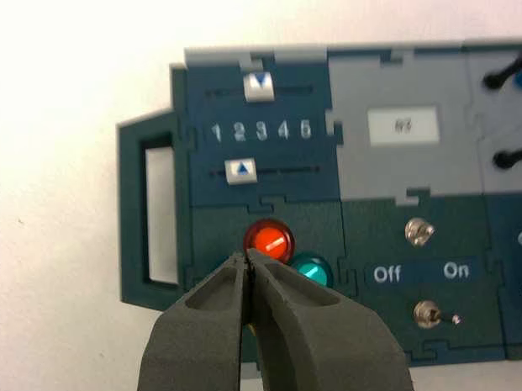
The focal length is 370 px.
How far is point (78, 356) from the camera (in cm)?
31.3
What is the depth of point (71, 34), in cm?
34.8
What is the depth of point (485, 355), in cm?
23.5
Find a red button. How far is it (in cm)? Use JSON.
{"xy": [269, 240], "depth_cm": 23.2}
